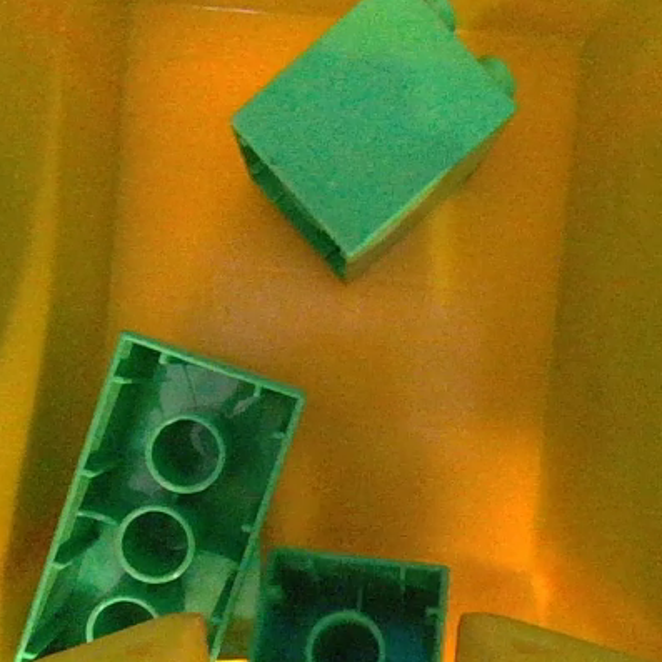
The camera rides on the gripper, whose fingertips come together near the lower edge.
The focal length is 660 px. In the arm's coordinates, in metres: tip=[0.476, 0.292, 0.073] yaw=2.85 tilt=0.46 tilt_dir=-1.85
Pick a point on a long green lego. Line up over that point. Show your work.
Long green lego: pixel (162, 509)
Spot straight below the gripper: (332, 565)
Offset right in the picture: about -0.027 m
Offset up in the picture: about 0.018 m
Picture right, in the arm's axes = (cos(yaw), sin(yaw)) = (cos(2.85), sin(2.85)) = (-0.958, 0.287)
Picture up, in the arm's axes = (-sin(yaw), cos(yaw)) = (-0.287, -0.958)
Move = offset right * picture right + offset up * picture up = -0.027 * (-0.958, 0.287) + 0.018 * (-0.287, -0.958) = (0.021, -0.025) m
Target = tip + move = (0.476, 0.292) + (0.021, -0.025) = (0.497, 0.267) m
Length of the move = sqrt(0.021^2 + (-0.025)^2) = 0.033 m
Lined up before moving (within 0.02 m)? 0.033 >= 0.02, so no
